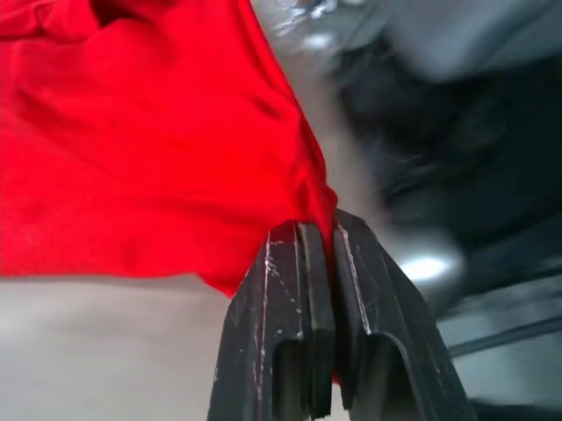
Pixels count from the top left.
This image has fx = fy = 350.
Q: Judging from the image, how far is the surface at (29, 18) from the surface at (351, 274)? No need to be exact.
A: 25cm.
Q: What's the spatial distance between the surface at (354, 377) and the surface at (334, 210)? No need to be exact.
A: 4cm.
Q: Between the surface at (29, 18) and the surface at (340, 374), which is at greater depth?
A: The surface at (29, 18).
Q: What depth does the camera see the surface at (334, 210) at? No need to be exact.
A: 8cm.
